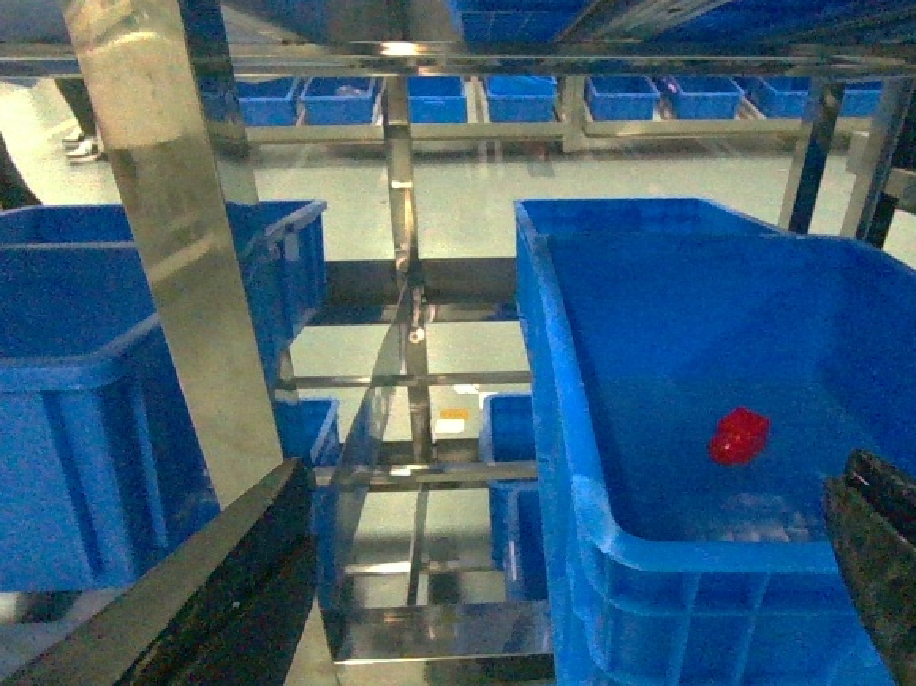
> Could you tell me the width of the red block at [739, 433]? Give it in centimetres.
4.8 centimetres
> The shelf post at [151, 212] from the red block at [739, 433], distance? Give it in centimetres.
48.1 centimetres
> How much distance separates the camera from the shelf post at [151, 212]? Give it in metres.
0.235 metres
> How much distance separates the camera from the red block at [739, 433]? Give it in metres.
0.558 metres
